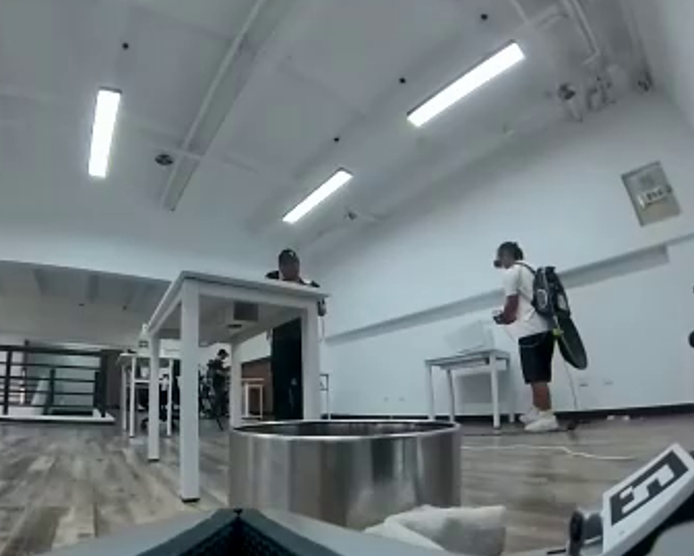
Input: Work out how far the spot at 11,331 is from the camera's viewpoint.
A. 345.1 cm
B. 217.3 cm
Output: A
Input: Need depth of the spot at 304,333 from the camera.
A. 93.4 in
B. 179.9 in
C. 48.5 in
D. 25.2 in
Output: C
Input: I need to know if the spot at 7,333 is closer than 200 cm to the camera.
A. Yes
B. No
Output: B
